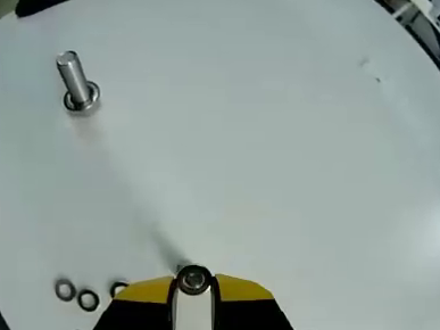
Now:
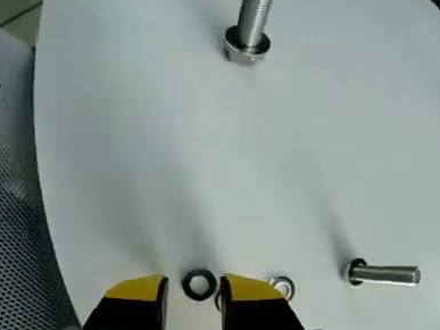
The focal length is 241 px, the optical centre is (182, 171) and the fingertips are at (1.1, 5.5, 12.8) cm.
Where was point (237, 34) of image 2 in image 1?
[72, 95]
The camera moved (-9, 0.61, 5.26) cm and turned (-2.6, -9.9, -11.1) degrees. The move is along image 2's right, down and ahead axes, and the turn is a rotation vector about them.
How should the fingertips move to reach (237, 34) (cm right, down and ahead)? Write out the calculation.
In image 1: (72, 95)
Lens distortion: too large to triangulate
Estimated depth ≈ 15.3 cm
Right of the camera ≈ 4.0 cm
Down from the camera ≈ -10.0 cm
Offset = (right, down, depth) - fingertips = (4.0, -10.0, 15.3) - (1.1, 5.5, 12.8) = (2.9, -15.5, 2.5) cm
Between the fingers? no
